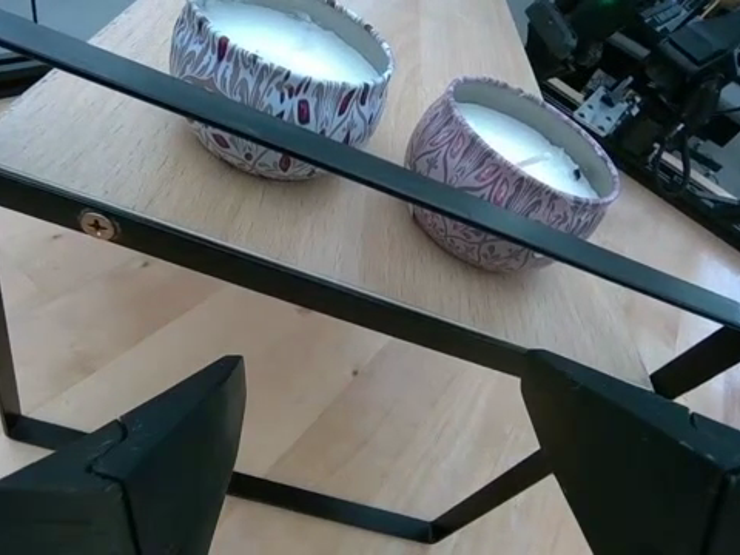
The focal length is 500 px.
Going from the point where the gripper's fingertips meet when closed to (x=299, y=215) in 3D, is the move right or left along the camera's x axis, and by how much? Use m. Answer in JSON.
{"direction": "left", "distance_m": 0.022}

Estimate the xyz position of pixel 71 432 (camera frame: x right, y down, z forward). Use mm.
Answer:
(-133, 69, 211)

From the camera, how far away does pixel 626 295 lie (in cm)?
48.0

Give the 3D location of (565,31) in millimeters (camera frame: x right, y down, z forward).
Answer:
(186, -236, 492)

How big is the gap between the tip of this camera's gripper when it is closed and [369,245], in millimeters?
45

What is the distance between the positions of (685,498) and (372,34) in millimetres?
138

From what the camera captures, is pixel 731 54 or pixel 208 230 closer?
pixel 208 230

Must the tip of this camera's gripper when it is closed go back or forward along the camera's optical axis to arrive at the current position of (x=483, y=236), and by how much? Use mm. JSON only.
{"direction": "forward", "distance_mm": 38}

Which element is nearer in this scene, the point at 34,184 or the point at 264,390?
the point at 34,184

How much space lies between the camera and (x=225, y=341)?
0.28m

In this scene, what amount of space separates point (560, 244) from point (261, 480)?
183 millimetres

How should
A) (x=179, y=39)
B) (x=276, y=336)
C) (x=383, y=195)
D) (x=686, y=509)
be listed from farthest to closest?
(x=276, y=336) → (x=383, y=195) → (x=179, y=39) → (x=686, y=509)

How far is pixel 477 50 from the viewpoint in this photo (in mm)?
296

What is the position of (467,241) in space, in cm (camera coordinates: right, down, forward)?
(2.9, -1.1, 15.0)

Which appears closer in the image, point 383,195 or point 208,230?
point 208,230

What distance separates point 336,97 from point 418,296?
0.184ft

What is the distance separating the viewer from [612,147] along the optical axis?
693 mm

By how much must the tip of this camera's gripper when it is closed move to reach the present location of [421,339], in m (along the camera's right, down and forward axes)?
(0.012, -0.003, 0.032)

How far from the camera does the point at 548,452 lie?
0.322ft

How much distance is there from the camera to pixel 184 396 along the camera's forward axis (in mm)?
81

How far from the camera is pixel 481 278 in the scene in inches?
6.08

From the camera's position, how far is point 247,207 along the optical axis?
13.3cm

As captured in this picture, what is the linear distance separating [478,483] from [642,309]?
0.28m

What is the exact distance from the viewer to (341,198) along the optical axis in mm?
152

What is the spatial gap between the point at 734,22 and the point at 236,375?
72.4 cm

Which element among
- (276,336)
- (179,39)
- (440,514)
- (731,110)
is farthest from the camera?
(731,110)
